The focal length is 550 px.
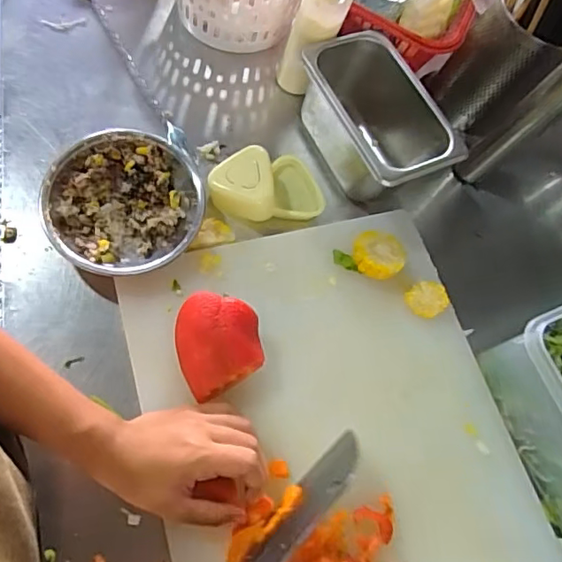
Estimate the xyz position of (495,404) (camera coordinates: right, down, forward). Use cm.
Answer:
(18.6, 10.6, 54.5)

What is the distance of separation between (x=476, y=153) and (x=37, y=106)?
1.570 ft

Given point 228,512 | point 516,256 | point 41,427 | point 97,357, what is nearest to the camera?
point 41,427

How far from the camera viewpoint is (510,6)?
523 mm

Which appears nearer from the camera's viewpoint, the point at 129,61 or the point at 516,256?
the point at 129,61

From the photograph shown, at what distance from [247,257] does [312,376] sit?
0.122 meters

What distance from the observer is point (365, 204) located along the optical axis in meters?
0.616

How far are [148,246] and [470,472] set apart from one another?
0.345 metres

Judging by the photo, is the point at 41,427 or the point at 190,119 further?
the point at 190,119

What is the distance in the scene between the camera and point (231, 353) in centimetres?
45.3

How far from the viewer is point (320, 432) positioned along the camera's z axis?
0.496 metres

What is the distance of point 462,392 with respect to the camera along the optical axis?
20.86 inches

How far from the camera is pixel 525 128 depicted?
1.854 ft

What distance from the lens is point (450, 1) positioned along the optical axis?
60.6cm

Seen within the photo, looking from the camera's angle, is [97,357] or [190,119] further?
[190,119]

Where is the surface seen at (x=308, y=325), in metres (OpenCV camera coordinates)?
(0.020, 0.037, 0.524)

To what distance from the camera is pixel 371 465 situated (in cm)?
49.7

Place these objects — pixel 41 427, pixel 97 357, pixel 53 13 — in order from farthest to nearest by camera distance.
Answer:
pixel 53 13, pixel 97 357, pixel 41 427

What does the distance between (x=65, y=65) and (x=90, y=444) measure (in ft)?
1.305

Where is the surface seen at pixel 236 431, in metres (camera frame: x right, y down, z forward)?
(-0.038, 0.112, 0.435)

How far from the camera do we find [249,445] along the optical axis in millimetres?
432

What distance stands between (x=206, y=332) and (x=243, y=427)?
7.8cm

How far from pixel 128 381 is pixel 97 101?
297mm
